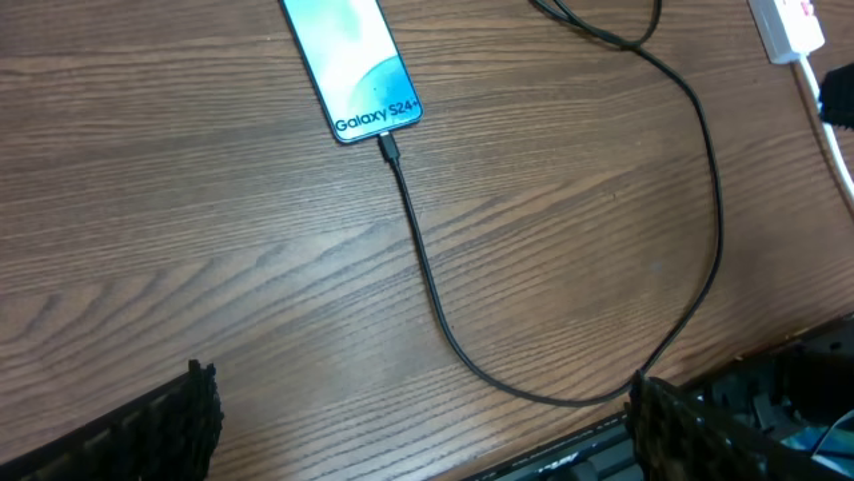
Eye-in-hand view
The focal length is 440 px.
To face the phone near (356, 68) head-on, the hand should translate 2 in left and 2 in up.
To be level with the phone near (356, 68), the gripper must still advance 12 in.
